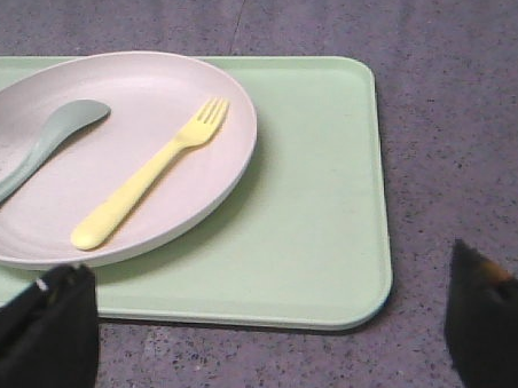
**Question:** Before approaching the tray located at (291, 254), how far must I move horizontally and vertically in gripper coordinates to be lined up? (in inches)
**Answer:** 0.7 right, then 4.3 down

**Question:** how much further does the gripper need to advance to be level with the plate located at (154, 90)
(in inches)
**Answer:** 14.1

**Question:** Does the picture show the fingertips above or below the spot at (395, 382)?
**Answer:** above

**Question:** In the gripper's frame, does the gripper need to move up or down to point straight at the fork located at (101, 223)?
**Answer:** down

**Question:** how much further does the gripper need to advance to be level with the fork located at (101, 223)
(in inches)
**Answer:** 8.7

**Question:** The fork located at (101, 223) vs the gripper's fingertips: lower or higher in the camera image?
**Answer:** higher

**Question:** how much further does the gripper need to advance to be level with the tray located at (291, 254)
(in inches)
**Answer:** 7.8

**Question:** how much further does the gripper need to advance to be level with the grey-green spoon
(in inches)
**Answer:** 12.5

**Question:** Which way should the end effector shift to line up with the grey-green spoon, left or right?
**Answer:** left

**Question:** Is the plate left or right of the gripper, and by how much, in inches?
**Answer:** 3.6 left

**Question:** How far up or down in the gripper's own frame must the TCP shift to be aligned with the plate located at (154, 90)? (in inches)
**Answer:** 2.0 down

